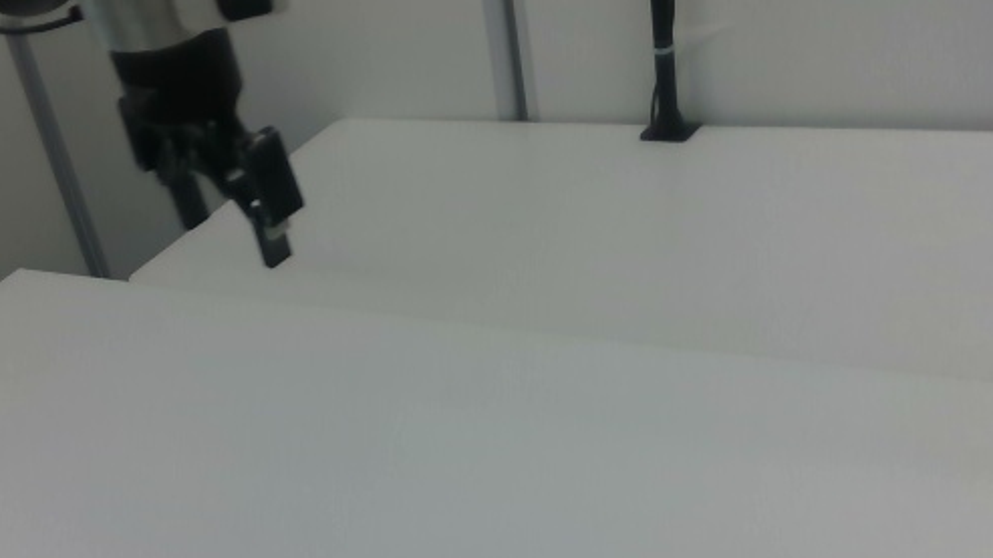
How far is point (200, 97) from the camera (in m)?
0.757
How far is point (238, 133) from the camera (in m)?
0.777
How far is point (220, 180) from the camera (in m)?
0.795
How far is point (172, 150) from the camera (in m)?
0.810
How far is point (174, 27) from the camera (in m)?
0.719
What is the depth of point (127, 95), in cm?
76.9
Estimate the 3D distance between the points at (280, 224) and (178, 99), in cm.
10.9
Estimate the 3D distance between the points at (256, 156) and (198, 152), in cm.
5.0
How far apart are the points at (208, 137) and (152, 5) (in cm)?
10.0
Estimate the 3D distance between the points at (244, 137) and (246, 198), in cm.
4.5
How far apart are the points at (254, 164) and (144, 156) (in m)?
0.135
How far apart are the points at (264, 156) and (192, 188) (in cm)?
12.9
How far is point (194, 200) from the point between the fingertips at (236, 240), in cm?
4.7
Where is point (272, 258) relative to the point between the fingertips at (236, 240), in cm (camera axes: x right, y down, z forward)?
3.0, 1.7, -3.7
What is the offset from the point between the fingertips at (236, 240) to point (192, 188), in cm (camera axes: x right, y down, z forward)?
-3.3, -3.9, 1.0
